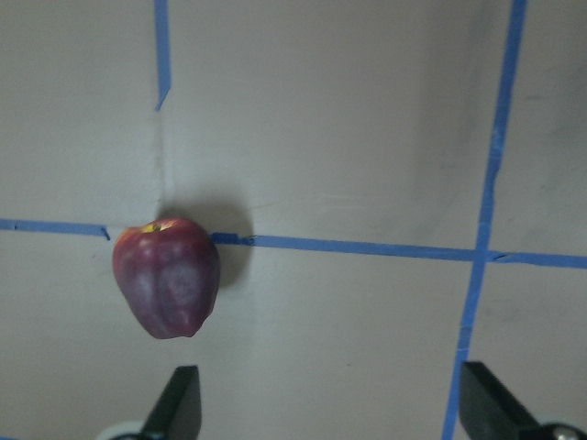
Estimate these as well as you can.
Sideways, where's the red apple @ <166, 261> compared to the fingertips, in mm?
101 mm to the left, more or less.
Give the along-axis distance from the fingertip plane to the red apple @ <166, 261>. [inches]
5.3 in forward.
